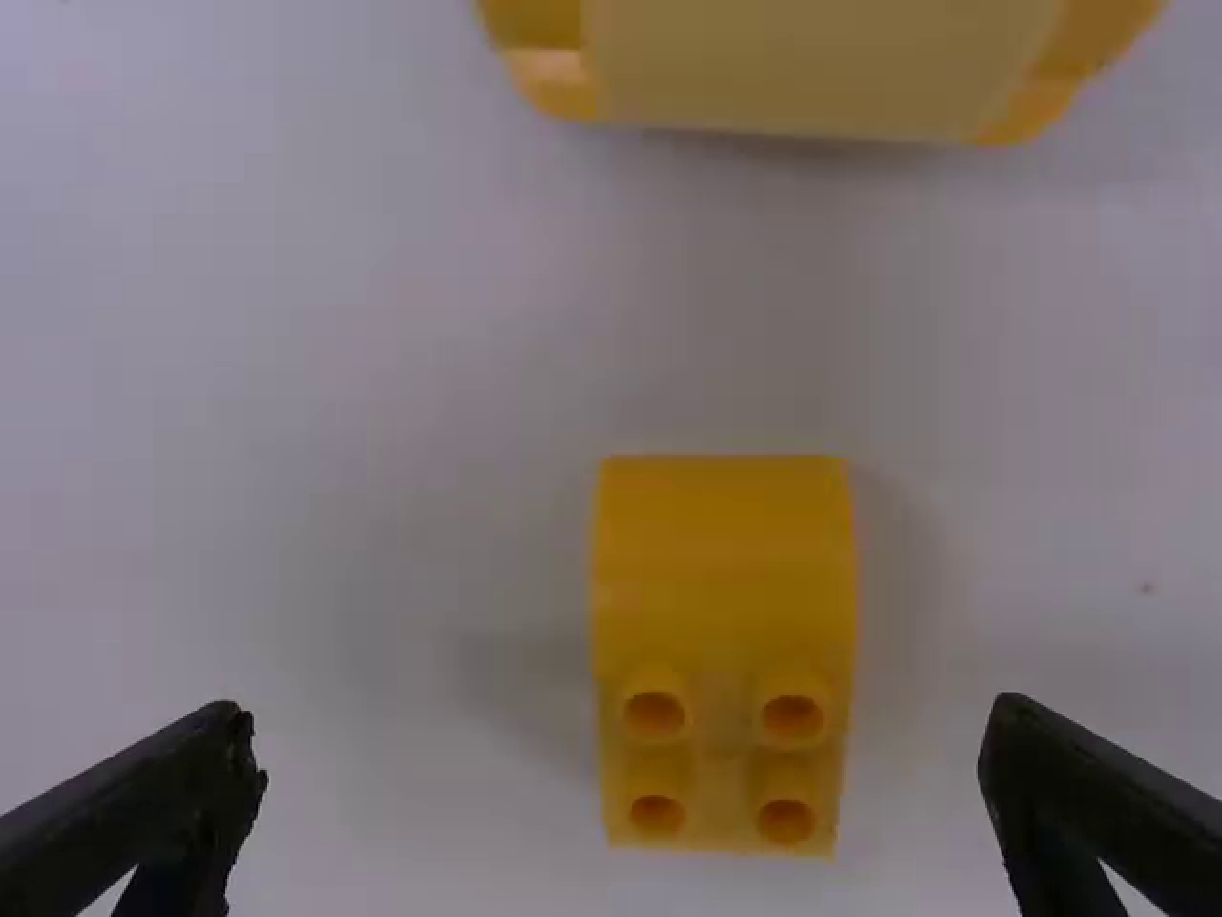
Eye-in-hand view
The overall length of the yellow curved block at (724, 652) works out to 5 cm.
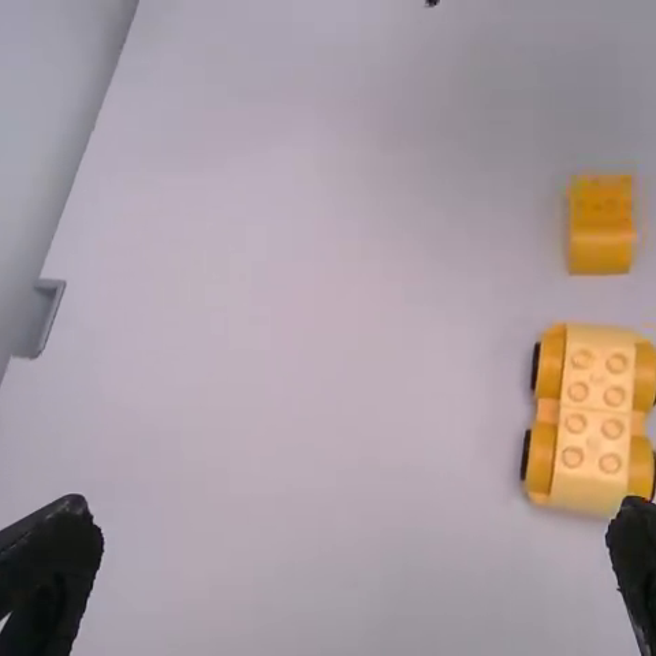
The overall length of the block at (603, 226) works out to 6 cm.
